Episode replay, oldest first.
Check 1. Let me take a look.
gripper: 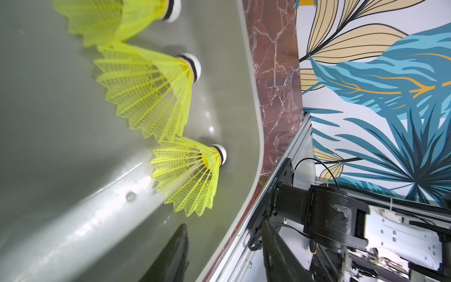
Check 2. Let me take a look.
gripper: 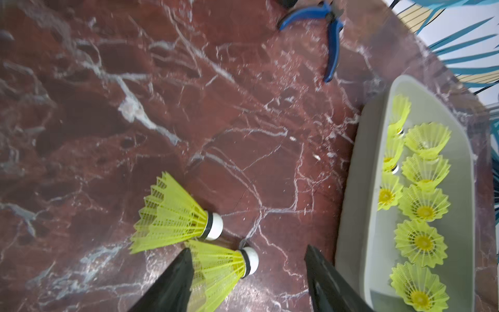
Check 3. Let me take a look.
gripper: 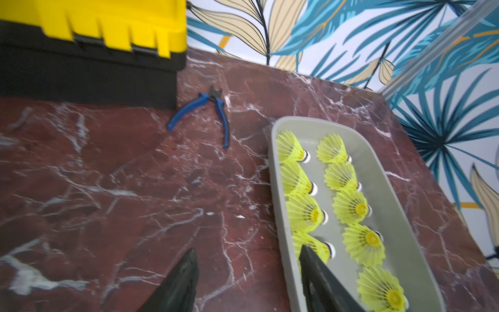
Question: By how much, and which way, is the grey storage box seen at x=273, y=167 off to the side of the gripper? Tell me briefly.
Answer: 1.7 in to the right, more or less.

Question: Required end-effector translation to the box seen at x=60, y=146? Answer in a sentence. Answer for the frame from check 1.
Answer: You'd move 4.1 in to the left, 1.5 in up and 1.0 in forward.

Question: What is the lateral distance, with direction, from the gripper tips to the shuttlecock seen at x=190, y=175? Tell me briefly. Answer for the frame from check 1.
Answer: Roughly 1.5 in to the left.

